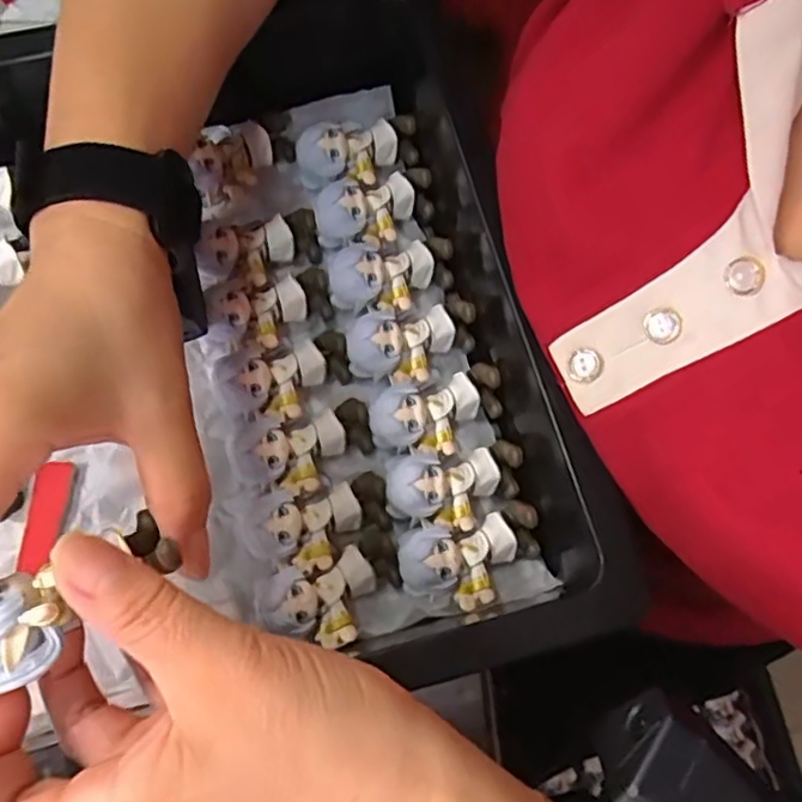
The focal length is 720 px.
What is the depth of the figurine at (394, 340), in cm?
34.1
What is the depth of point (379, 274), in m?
0.33
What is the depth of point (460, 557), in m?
0.30
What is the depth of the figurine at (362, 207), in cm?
35.6
